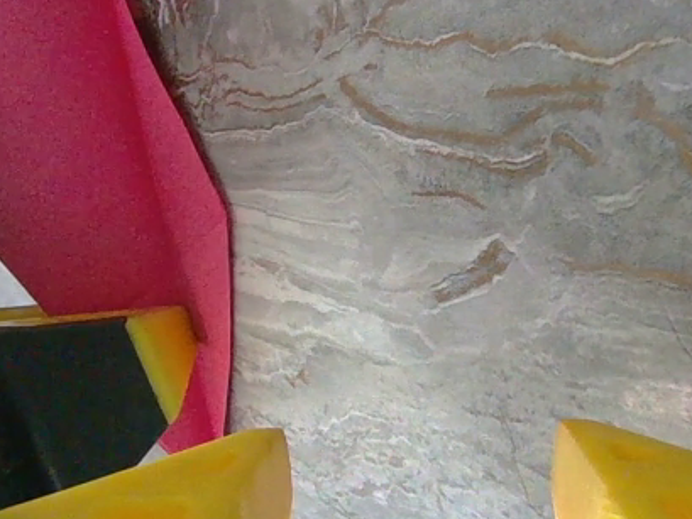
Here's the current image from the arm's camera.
Kindly provide the distance between the spot at (126, 252) and the spot at (200, 173). In inches, please.
Just about 1.6 in.
Which is farther out, the spot at (148, 506) or the spot at (200, 173)?
That would be the spot at (200, 173).
The spot at (126, 252) is further than the spot at (488, 374) by how much, in inches?
The spot at (126, 252) sits 3.3 in further back.
Please tell me the depth of the spot at (466, 245) as seen from the camera. In inches, please.
I'd say 5.0 in.
Between the spot at (433, 516) and the spot at (310, 501), which is at greater depth?
That's the spot at (310, 501).
what's the real distance the spot at (466, 245) to the spot at (433, 516)
In inches, please.
I'd say 2.9 in.
Can you estimate how far the spot at (488, 374) is from the spot at (148, 506), in inches?
Somewhere around 3.0 in.
